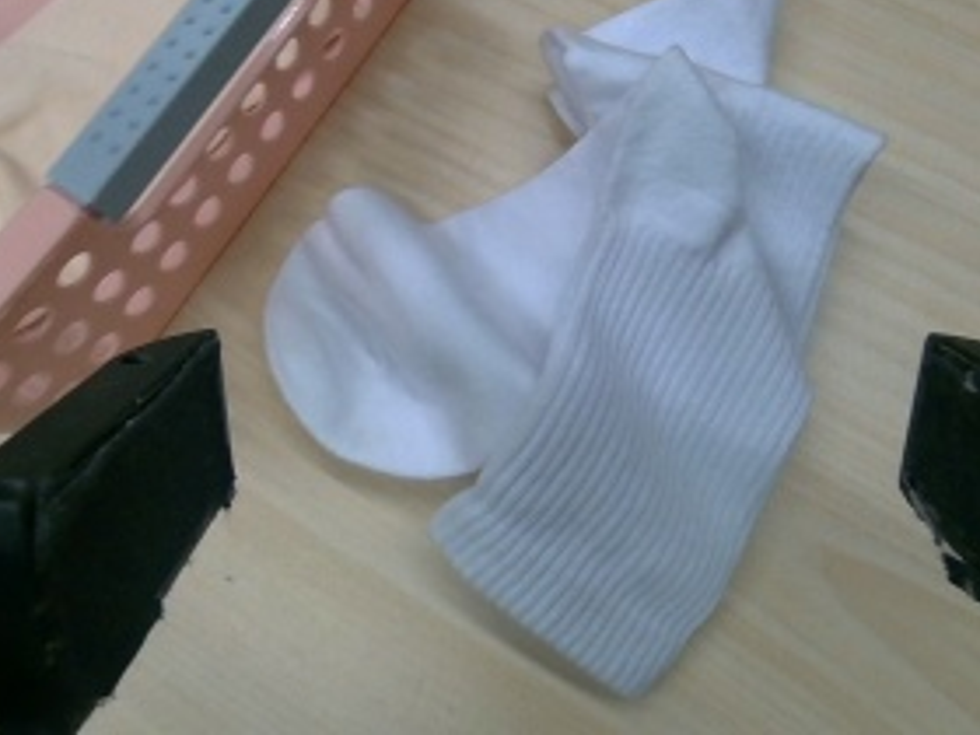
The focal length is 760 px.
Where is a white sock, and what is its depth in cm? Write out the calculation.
Pixel: (596, 526)
Edges: (549, 642), (765, 110)
Apparent size = sqrt((765 - 549)^2 + (642 - 110)^2) = 574 px
Real size ≈ 13.8 cm
Depth = focal length * real size / apparent size = 760 * 13.8 / 574 = 18.3 cm
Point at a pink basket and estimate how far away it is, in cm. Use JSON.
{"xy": [8, 358], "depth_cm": 16.8}
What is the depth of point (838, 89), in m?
0.23
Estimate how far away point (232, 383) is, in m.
0.22
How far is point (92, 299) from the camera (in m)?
0.18
